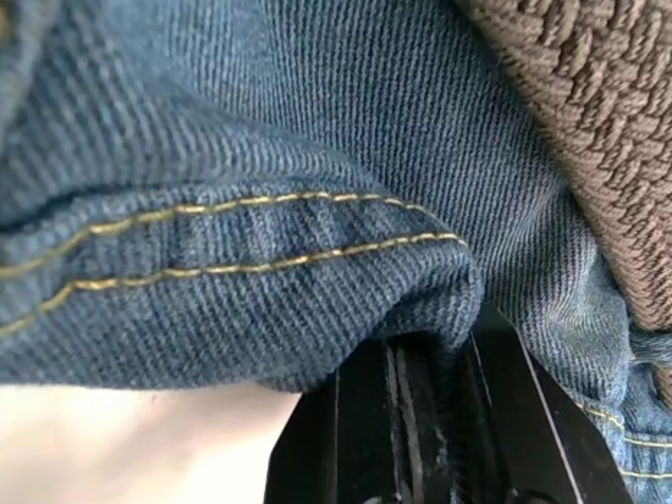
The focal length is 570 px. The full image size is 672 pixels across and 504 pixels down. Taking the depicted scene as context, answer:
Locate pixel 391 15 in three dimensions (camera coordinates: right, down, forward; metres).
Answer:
(0.007, -0.031, 0.075)

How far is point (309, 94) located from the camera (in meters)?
0.080

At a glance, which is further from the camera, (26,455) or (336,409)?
(26,455)

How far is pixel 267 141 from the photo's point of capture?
0.065 m

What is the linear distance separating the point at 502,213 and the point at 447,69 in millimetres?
26

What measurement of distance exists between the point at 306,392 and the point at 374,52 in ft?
0.152

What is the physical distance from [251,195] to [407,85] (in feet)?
0.101

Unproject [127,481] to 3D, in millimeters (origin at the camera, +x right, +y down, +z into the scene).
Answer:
(-36, 39, 97)

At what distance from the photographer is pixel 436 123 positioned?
8.2cm

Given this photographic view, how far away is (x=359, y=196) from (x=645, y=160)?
4.4 centimetres

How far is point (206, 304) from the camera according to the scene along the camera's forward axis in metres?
0.063

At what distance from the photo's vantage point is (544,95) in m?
0.075

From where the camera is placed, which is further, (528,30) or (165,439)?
(165,439)

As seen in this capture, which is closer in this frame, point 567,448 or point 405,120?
point 567,448

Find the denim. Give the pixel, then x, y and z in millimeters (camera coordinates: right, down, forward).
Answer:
(205, 143), at (-14, -12, 61)

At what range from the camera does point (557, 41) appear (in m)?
0.067

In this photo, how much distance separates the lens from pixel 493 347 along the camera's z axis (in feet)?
0.229

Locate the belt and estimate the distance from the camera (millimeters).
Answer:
(635, 114), 74 millimeters

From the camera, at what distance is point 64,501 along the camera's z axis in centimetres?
9.2
